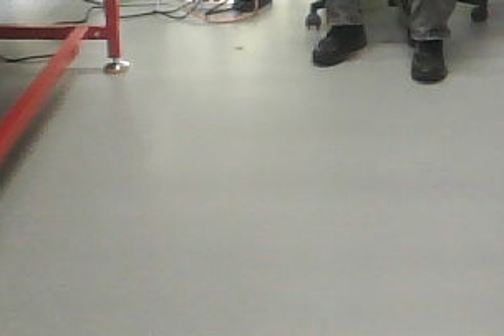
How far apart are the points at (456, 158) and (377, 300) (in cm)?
59.8
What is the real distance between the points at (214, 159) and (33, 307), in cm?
64.3
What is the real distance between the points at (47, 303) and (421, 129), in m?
1.062
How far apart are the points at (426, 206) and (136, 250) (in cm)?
64.1
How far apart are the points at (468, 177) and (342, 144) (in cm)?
34.1
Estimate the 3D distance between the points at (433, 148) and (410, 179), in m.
0.181
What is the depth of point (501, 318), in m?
1.475
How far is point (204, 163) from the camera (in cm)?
201.9
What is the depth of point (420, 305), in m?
1.517
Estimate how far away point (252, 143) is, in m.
2.163
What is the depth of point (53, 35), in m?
2.613
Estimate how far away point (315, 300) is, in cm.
154.0
